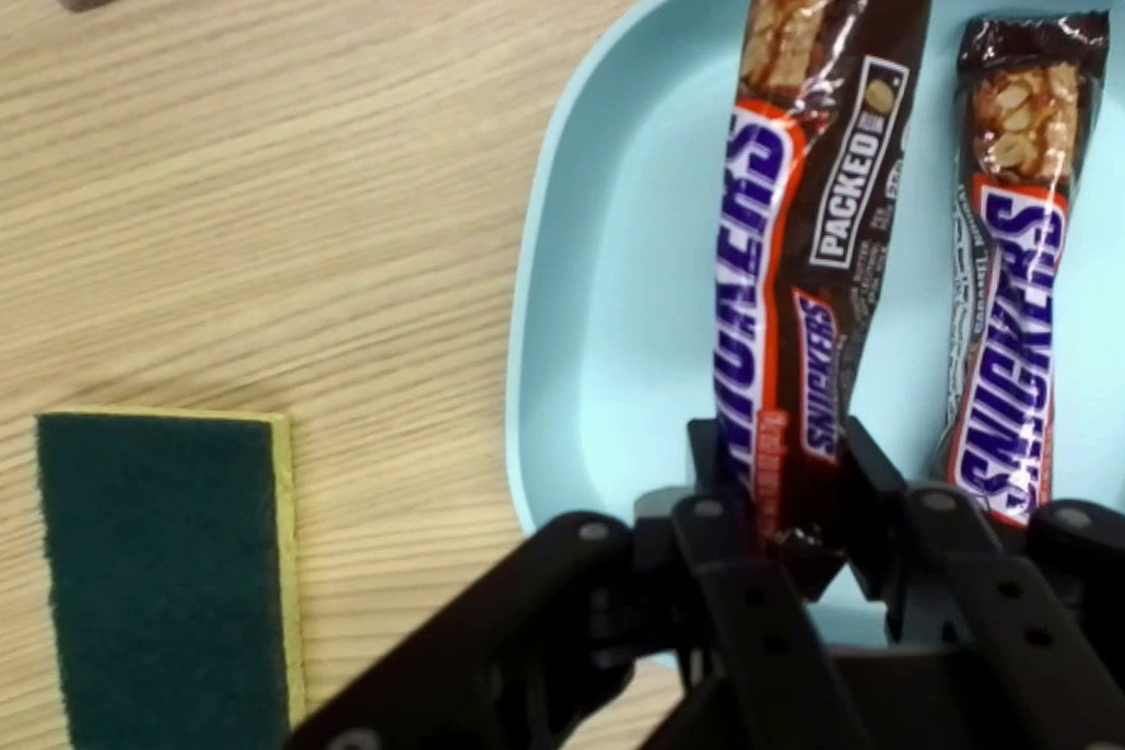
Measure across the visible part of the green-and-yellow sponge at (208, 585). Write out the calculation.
Actual size ≈ 7.3 cm
Edge pixels: (49, 595), (296, 580)
Apparent size = √((296 − 49)² + (595 − 580)²) = 247 px
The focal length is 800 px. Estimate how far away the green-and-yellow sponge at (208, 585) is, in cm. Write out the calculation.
Distance = focal length × actual size ÷ apparent size = 800 × 7.3 ÷ 247 = 23.6 cm
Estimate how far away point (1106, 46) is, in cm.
18.3
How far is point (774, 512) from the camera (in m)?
0.147
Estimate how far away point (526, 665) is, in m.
0.101
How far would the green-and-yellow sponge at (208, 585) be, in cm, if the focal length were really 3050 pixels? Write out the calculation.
Distance = focal length × actual size ÷ apparent size = 3050 × 7.3 ÷ 247 = 90.1 cm
